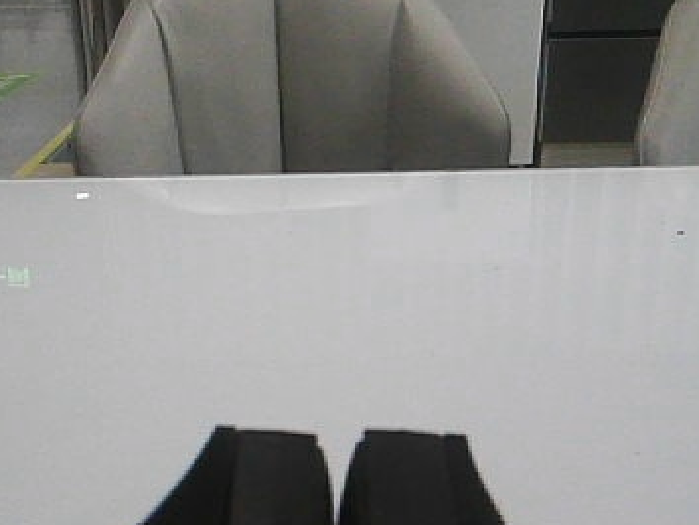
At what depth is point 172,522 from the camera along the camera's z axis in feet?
0.315

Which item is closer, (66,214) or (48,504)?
(48,504)

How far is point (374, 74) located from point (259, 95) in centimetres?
14.0

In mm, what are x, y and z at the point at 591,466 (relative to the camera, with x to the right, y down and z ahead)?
(113, 95, 451)

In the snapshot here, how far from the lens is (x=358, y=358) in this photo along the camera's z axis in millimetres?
554

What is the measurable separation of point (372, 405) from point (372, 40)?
72.4 centimetres

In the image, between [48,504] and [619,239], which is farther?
[619,239]

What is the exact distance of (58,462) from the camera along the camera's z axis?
18.07 inches

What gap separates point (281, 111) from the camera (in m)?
1.180

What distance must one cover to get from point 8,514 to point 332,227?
393 mm

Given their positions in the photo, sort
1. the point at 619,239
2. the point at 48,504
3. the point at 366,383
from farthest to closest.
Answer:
the point at 619,239
the point at 366,383
the point at 48,504

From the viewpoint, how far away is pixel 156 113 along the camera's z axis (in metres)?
1.096

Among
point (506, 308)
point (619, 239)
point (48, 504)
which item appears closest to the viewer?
point (48, 504)

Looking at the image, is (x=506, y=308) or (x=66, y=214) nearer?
(x=506, y=308)

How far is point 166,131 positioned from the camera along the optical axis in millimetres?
1109

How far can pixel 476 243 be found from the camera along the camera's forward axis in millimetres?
727

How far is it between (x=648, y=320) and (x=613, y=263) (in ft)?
0.316

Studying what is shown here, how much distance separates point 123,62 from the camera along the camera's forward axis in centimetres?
108.4

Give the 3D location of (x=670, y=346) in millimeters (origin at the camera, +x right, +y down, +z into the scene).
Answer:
(186, 49, 565)

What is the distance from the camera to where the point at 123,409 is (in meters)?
0.506

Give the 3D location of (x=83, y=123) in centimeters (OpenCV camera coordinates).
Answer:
(-28.4, -14.9, 104.0)

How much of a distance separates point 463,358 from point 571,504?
14.1 cm

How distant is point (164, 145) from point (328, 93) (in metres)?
0.205
